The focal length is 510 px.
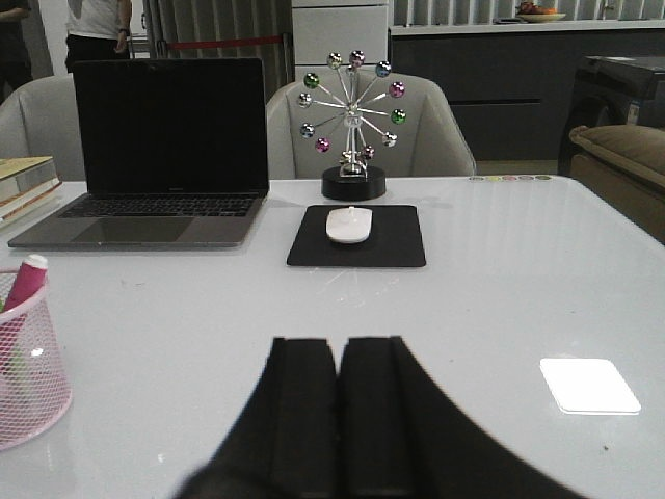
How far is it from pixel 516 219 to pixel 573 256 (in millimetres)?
118

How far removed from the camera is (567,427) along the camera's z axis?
0.356 m

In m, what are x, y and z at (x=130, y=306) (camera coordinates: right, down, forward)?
(-0.202, 0.070, 0.522)

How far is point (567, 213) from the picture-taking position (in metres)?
0.715

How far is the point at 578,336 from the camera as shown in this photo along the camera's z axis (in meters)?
0.453

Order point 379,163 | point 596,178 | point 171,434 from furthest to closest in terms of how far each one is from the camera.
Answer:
point 596,178 > point 379,163 > point 171,434

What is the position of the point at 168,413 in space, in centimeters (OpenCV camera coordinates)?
(-11.8, 12.9, 37.9)

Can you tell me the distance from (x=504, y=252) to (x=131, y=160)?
0.585 meters

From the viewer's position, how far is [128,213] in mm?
740

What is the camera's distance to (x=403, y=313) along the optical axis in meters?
0.494

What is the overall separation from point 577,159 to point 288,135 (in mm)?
994

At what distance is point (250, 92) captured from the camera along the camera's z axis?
2.574ft

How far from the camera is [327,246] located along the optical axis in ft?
2.077

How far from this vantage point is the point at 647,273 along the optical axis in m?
0.551

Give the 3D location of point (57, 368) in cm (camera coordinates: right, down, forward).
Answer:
(-19.9, 9.6, 37.8)

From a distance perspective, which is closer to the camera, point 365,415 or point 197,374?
point 365,415

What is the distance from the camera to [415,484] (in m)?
0.075

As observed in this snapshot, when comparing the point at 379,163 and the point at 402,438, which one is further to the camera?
the point at 379,163

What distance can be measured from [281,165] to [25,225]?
450 millimetres

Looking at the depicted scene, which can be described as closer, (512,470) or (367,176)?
(512,470)

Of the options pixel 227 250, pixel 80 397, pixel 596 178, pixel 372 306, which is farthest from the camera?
pixel 596 178

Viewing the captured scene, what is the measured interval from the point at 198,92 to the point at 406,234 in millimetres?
393

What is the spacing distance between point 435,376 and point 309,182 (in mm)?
541
